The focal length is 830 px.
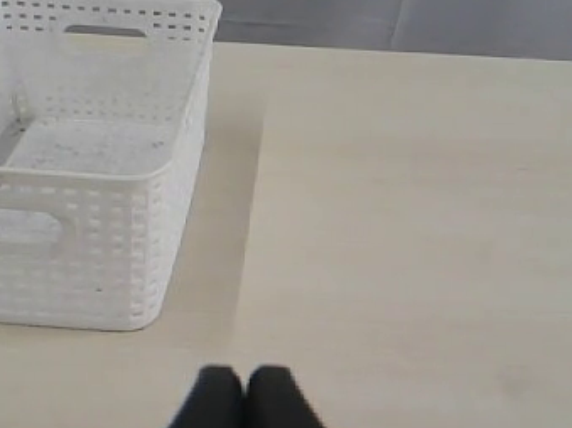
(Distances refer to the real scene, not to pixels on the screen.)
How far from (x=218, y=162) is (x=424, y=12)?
58.1cm

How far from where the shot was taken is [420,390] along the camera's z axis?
36.9 centimetres

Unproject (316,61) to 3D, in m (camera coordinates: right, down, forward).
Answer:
(0.023, -0.120, 0.656)

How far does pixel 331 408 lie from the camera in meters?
0.356

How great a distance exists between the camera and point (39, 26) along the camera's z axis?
511 mm

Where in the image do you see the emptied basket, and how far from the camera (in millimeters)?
(46,253), 355 millimeters

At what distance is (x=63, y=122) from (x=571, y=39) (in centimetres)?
70.5

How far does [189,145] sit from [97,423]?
0.147m

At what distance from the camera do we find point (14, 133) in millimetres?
529

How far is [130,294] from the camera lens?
0.371 metres

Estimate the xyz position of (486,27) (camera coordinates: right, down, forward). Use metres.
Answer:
(0.240, -0.224, 1.027)

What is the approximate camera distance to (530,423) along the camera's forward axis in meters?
0.359

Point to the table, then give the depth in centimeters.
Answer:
(493, 219), 48.6 centimeters

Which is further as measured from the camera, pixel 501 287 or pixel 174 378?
pixel 501 287

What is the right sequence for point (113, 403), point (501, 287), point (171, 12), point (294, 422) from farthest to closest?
point (171, 12)
point (501, 287)
point (113, 403)
point (294, 422)

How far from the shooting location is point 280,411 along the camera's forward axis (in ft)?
0.328

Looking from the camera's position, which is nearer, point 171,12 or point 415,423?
point 415,423

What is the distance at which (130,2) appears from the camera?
0.502 metres

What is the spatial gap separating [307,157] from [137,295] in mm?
193
